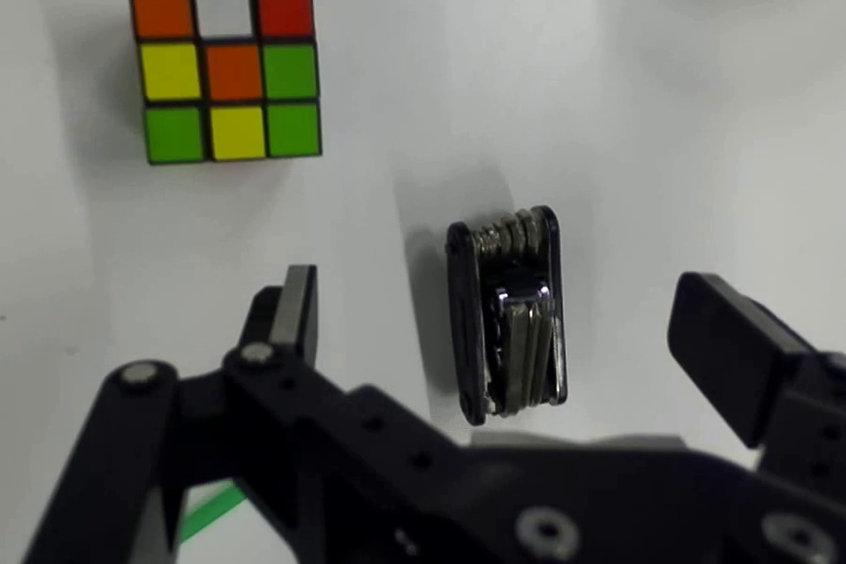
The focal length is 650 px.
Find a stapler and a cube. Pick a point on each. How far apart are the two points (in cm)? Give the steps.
Stapler: at (522, 329), depth ≈ 24.8 cm
Cube: at (231, 74), depth ≈ 19.3 cm
Gap in the image plane ≈ 13.3 cm
Depth gap = 24.8 − 19.3 = 5.5 cm
Distance = √(gap in the image plane² + depth gap²) = √(13.3² + 5.5²) = 14.4 cm
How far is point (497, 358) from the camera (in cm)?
26.1
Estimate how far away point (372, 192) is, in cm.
26.4
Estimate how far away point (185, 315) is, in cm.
25.6
